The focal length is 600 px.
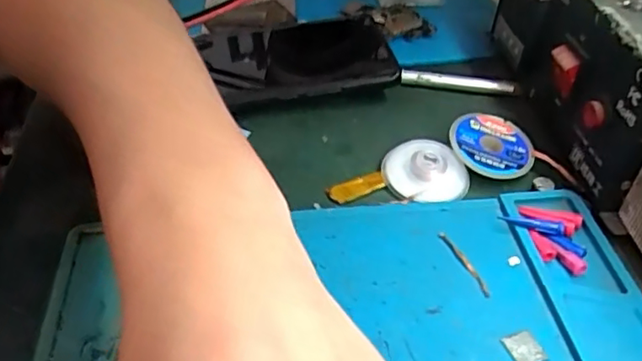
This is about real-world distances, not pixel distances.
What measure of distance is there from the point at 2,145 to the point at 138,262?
1.336 m

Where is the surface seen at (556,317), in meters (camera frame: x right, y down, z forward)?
(0.099, 0.057, 0.254)

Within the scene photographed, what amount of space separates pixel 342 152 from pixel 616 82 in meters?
0.138

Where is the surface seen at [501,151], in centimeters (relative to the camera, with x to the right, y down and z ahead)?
(9.6, -1.5, 32.2)

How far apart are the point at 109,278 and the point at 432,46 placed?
27.2 centimetres

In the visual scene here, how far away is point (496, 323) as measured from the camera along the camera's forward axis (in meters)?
0.250

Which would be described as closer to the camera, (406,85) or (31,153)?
(31,153)

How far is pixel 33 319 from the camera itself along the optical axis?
24.6 cm

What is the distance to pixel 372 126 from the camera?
34.5 cm

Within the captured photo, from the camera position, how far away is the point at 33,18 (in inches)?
9.27

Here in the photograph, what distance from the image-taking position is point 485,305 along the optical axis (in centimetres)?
25.7

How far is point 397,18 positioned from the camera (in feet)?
1.418

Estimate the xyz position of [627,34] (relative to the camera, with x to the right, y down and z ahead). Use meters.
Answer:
(0.131, -0.062, 0.258)

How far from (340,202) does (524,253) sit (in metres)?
0.091

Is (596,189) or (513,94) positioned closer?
(596,189)

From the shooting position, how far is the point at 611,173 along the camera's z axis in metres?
0.281

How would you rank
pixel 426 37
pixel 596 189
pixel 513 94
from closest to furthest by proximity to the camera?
pixel 596 189, pixel 513 94, pixel 426 37

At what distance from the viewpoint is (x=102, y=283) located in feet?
0.836

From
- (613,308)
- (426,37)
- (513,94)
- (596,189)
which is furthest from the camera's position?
(426,37)

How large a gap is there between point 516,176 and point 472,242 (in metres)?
0.054

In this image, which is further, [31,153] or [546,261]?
[31,153]

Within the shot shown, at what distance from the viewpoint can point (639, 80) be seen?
25.2cm

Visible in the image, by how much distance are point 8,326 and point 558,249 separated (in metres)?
0.238
